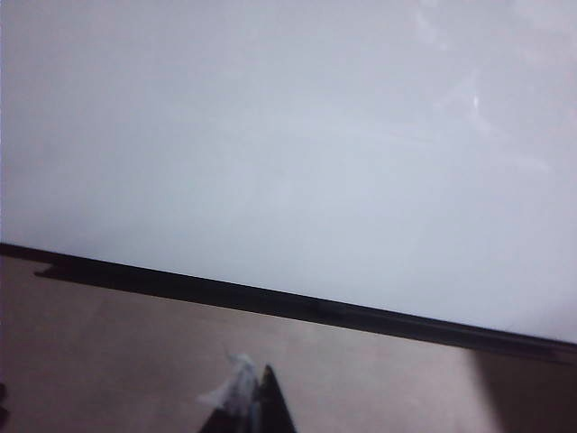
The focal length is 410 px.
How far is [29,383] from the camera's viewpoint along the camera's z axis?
14.85 inches

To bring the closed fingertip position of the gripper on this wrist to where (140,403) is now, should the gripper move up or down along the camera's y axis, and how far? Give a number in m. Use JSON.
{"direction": "down", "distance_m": 0.140}

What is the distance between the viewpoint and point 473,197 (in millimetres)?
417

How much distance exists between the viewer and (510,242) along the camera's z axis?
0.443 m

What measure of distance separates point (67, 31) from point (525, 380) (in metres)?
0.714

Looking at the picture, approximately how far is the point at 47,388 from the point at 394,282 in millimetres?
364

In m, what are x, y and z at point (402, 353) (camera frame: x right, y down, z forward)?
(0.140, 0.178, 0.540)

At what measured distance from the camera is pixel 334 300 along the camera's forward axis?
0.483 m

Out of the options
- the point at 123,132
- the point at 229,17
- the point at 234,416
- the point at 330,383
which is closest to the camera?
the point at 234,416

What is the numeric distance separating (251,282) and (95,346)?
174 millimetres

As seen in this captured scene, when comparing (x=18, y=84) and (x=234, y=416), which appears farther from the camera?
(x=18, y=84)

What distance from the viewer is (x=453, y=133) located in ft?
1.263

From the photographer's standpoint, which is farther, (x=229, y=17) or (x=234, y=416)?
(x=229, y=17)

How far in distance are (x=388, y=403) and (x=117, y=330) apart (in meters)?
0.325

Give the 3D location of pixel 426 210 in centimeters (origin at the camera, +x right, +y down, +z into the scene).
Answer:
(13.6, -0.7, 42.5)

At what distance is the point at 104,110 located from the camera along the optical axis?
0.387 metres

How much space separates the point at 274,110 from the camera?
0.379m

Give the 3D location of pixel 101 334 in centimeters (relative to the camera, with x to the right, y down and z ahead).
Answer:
(-20.8, 12.5, 44.0)

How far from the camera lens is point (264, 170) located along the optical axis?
0.408m

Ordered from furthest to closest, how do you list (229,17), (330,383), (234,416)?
(330,383) → (229,17) → (234,416)

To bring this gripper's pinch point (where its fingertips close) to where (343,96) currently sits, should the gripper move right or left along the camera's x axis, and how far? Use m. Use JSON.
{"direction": "right", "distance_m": 0.052}

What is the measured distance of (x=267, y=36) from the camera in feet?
1.142

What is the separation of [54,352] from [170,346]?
11.1 centimetres

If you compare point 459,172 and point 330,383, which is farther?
point 330,383

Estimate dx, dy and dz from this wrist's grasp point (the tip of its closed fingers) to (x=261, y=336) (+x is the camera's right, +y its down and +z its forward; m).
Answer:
(-0.031, 0.103, 0.389)

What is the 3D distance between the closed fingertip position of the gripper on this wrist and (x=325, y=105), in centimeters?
31.6

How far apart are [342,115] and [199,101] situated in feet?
0.432
